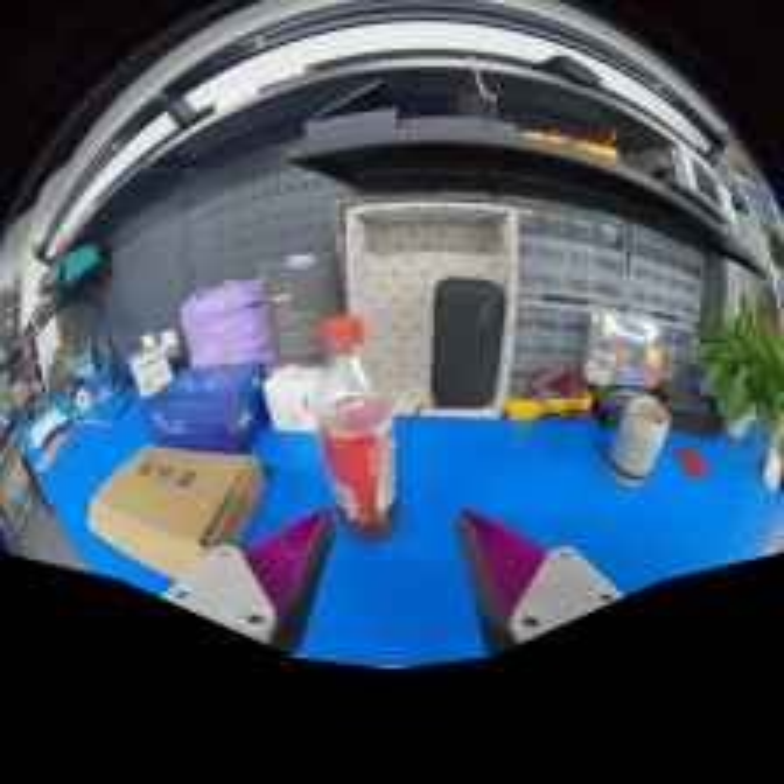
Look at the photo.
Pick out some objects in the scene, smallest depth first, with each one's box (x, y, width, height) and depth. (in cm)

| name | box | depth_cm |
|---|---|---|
| plastic bottle | [315, 315, 84, 227] | 23.2 |
| brown cardboard box | [88, 448, 178, 130] | 24.9 |
| ceramic cup | [609, 396, 63, 87] | 29.2 |
| blue box | [144, 364, 126, 91] | 38.4 |
| black case | [430, 280, 74, 130] | 43.5 |
| black case | [588, 385, 56, 45] | 44.4 |
| white box | [262, 364, 60, 66] | 47.6 |
| beige fabric storage bin | [346, 203, 172, 213] | 47.9 |
| dark gray box | [259, 252, 84, 116] | 48.8 |
| purple plastic bag | [182, 280, 91, 94] | 51.7 |
| white box | [130, 346, 42, 53] | 66.9 |

